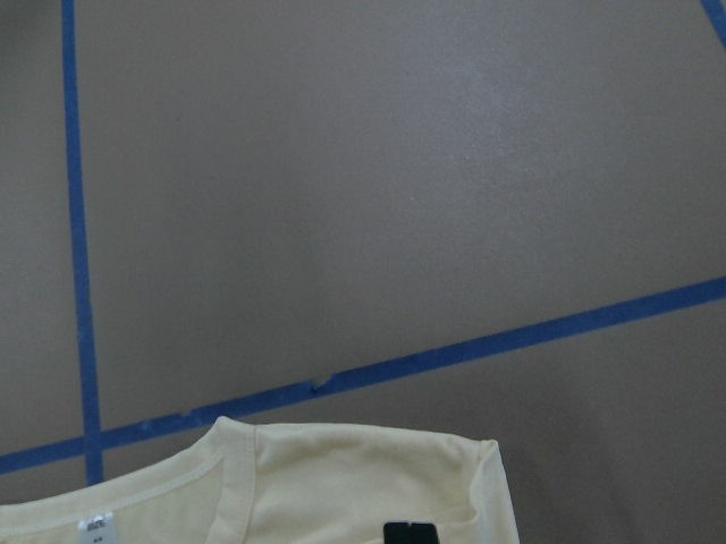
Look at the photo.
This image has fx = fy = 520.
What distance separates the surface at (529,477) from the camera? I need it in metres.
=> 0.248m
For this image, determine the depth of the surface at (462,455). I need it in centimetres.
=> 25.2cm
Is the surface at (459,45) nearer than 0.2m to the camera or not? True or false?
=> false
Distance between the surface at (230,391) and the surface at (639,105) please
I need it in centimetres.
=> 27.3cm
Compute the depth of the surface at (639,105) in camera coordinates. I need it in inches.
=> 11.4in
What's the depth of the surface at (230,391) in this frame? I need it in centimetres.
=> 28.4cm
